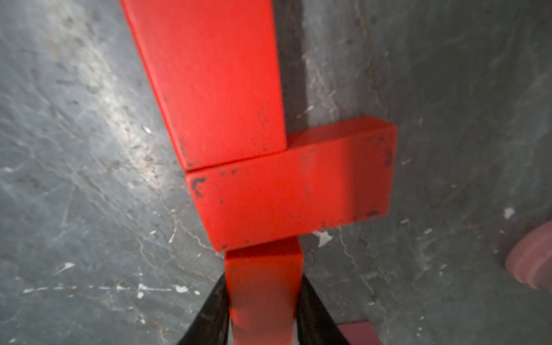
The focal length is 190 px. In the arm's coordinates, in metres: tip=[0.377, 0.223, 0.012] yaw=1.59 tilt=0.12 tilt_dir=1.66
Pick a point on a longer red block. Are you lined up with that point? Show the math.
Longer red block: pixel (263, 268)
Where the gripper would land: (267, 283)
Offset right in the picture ≈ -0.004 m
Offset up in the picture ≈ 0.025 m
Picture right, in the arm's axes = (cos(yaw), sin(yaw)) = (cos(1.59), sin(1.59)) = (-0.019, 1.000)
Picture up, in the arm's axes = (-sin(yaw), cos(yaw)) = (-1.000, -0.019)
Move = offset right × picture right + offset up × picture up = -0.004 × (-0.019, 1.000) + 0.025 × (-1.000, -0.019) = (-0.025, -0.004) m
Target = tip + move = (0.377, 0.223) + (-0.025, -0.004) = (0.352, 0.219) m
Length of the move = √((-0.025)² + (-0.004)²) = 0.025 m
Lined up (within 0.02 m)? 0.025 ≥ 0.02, so no
